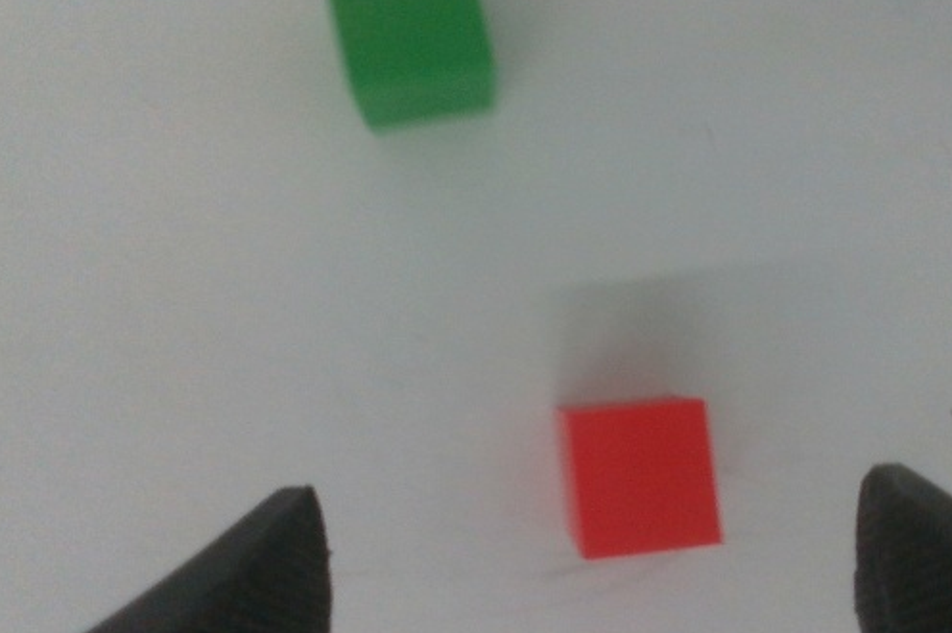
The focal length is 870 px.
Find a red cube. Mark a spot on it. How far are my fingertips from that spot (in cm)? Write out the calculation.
Where the fingertips would meet: at (612, 533), depth ≈ 11.9 cm
Red cube: at (638, 447), depth ≈ 26.2 cm
Forward = object depth - fingertip depth = 26.2 - 11.9 = 14.3 cm
Right of the fingertips ≈ 1.2 cm
Down from the fingertips ≈ 0.9 cm
Total distance = sqrt(forward^2 + right^2 + down^2) = sqrt(14.3^2 + 1.2^2 + 0.9^2) = 14.4 cm
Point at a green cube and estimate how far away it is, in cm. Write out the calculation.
Location: (411, 29)
Edges: (343, 53), (485, 27)
Size in the image = sqrt((485 - 343)^2 + (53 - 27)^2) = 144 px
Actual size ≈ 4.7 cm
Distance from the camera = focal length * actual size / size in the image = 870 * 4.7 / 144 = 28.4 cm
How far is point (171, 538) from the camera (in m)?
0.319
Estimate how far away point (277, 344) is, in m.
0.327
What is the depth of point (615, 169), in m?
0.346
